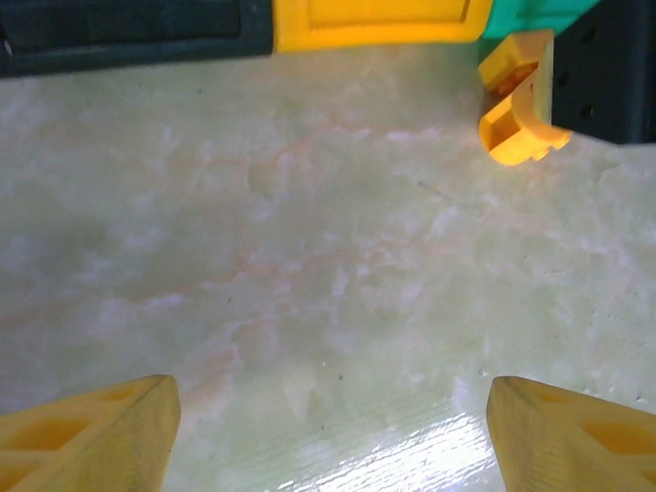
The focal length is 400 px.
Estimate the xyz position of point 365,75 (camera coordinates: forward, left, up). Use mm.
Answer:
(235, -22, 100)

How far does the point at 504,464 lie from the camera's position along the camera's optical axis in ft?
0.281

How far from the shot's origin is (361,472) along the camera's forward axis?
18.7 cm

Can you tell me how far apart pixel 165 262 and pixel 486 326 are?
17.0 cm

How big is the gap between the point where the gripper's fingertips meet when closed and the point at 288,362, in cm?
9.9

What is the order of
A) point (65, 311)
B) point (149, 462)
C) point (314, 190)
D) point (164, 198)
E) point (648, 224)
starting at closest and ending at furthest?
point (149, 462) → point (65, 311) → point (164, 198) → point (314, 190) → point (648, 224)

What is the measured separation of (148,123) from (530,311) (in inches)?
9.01

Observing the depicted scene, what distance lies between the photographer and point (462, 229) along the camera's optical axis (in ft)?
0.754

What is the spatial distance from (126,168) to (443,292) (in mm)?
172

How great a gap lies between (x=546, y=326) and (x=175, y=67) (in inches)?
9.77

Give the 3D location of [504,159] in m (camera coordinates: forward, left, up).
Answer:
(0.244, -0.108, 0.053)

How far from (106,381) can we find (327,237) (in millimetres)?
119

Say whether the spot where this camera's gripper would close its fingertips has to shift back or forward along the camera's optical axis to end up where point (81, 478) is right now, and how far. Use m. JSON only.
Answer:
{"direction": "back", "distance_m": 0.035}

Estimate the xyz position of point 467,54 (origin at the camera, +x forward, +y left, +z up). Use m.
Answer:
(0.258, -0.090, 0.123)

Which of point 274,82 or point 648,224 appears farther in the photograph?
point 648,224

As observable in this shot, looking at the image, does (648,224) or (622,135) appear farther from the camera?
(648,224)

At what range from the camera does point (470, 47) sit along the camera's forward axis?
260 mm

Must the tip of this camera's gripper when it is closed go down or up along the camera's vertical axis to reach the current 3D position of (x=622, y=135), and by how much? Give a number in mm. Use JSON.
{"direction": "up", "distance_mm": 70}

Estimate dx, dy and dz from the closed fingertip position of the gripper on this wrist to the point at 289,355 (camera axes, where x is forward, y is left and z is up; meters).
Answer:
(0.095, 0.019, -0.022)

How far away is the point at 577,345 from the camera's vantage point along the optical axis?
233 millimetres

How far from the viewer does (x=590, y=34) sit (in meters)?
0.155

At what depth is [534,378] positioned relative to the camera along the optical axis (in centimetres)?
22.1

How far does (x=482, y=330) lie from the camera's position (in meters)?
0.219

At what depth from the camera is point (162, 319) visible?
0.588 ft

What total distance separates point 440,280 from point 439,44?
0.496 feet

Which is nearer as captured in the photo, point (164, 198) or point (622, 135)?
point (622, 135)

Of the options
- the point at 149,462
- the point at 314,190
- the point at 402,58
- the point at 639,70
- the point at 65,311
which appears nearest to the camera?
the point at 149,462
